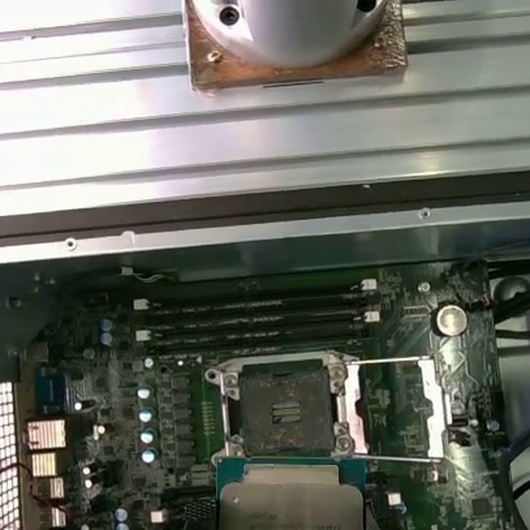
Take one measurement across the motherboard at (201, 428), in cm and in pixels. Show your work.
Real size ≈ 30.3 cm
Edges: (26, 433), (503, 420)
Size in the image = sqrt((503 - 26)^2 + (433 - 420)^2) = 477 px
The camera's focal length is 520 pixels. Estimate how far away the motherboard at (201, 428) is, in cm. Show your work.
Depth = focal length * real size / size in the image = 520 * 30.3 / 477 = 33.0 cm
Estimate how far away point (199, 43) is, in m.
0.368
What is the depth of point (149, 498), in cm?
33.7
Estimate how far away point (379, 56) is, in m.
0.367
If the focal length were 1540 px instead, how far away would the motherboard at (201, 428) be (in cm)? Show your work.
Depth = focal length * real size / size in the image = 1540 * 30.3 / 477 = 97.8 cm
